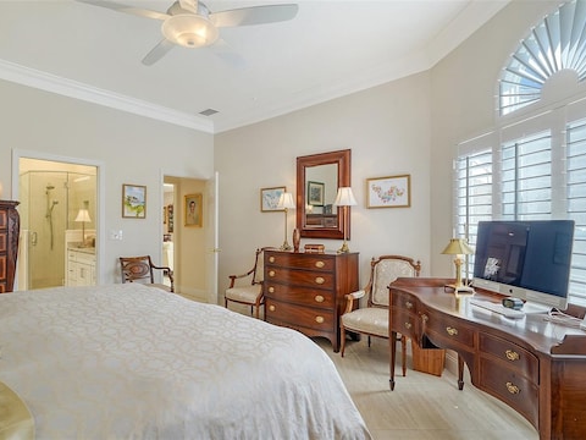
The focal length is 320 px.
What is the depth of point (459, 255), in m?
2.158
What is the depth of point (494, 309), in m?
1.724
